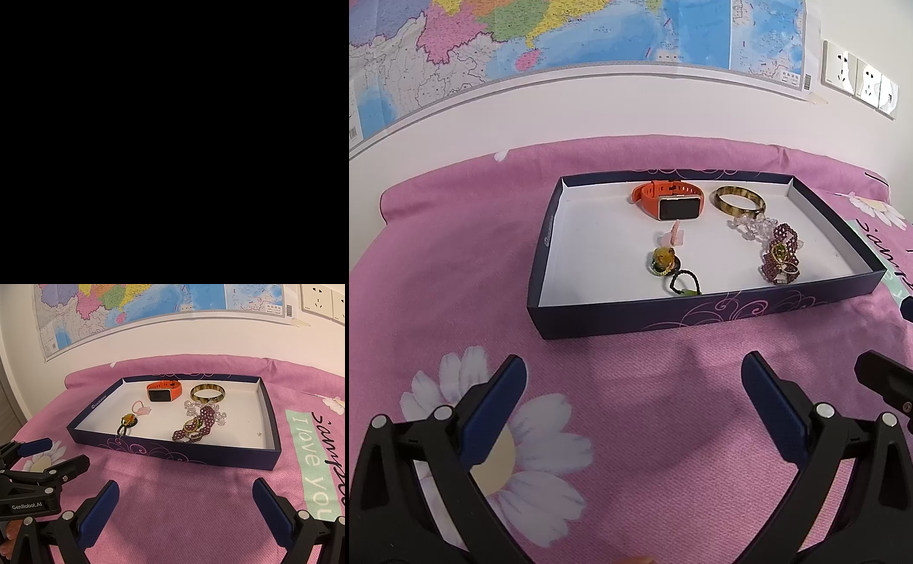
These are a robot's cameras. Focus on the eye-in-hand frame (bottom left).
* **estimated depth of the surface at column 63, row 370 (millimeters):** 576
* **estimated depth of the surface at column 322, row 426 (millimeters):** 175
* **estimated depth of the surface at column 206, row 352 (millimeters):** 369
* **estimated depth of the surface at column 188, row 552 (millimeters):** 102
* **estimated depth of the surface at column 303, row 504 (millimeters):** 104
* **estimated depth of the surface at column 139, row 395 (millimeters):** 329
